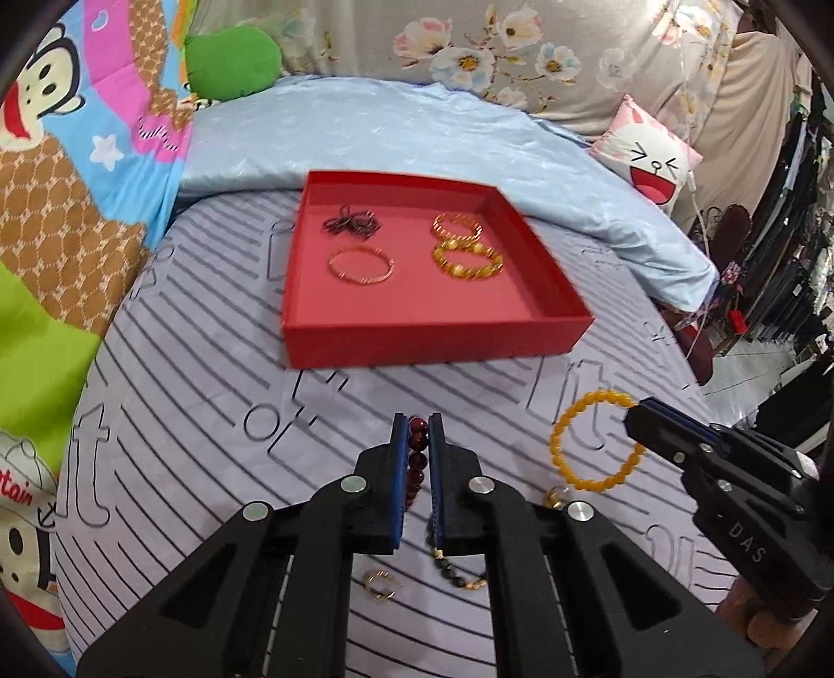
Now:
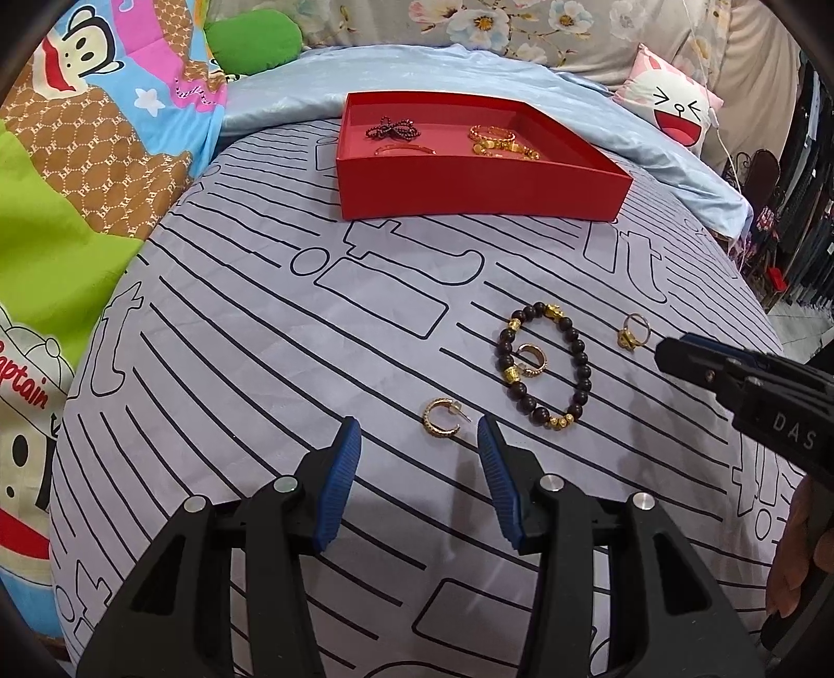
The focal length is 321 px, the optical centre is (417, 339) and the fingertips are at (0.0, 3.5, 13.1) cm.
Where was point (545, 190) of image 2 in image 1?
[499, 341]
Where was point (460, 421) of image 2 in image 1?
[394, 587]
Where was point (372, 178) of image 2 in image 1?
[322, 341]
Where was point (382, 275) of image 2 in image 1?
[328, 449]
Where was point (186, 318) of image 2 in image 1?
[155, 469]
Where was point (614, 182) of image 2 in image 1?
[573, 326]
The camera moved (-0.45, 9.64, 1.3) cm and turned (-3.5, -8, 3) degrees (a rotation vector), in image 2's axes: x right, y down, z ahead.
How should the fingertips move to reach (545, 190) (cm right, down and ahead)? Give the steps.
In image 1: (499, 341)
Lens distortion: too large to triangulate
Depth ≈ 21.0 cm
Right of the camera ≈ 9.7 cm
Down from the camera ≈ -11.2 cm
Offset = (right, down, depth) - fingertips = (9.7, -11.2, 21.0) - (0.0, 3.5, 13.1) = (9.7, -14.7, 7.9) cm
Would the fingertips close on that exact spot? no
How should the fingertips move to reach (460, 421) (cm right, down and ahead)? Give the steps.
In image 1: (394, 587)
Lens distortion: too large to triangulate
Depth ≈ 13.8 cm
Right of the camera = (x - centre x) * depth / focal length = (460 - 417) * 13.8 / 321 = 1.8 cm
Down from the camera = (y - centre y) * depth / focal length = (421 - 339) * 13.8 / 321 = 3.5 cm
Offset = (right, down, depth) - fingertips = (1.8, 3.5, 13.8) - (0.0, 3.5, 13.1) = (1.8, 0.0, 0.7) cm
Would the fingertips close on that exact spot? maybe
